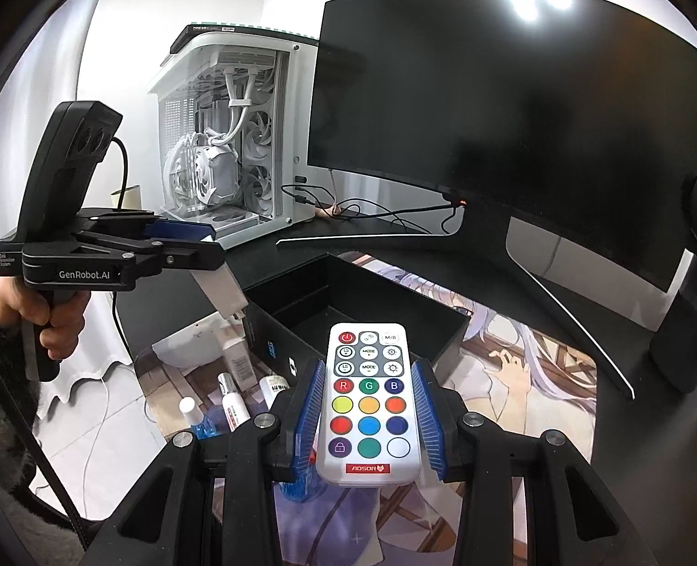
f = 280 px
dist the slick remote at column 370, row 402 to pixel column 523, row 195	0.306m
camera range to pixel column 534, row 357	0.273m
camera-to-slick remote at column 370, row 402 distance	0.109m
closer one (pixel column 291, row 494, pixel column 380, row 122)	Pixel column 291, row 494
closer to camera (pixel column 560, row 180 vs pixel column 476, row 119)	Pixel column 560, row 180
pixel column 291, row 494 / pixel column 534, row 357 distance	0.295m
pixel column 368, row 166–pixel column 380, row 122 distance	0.075m
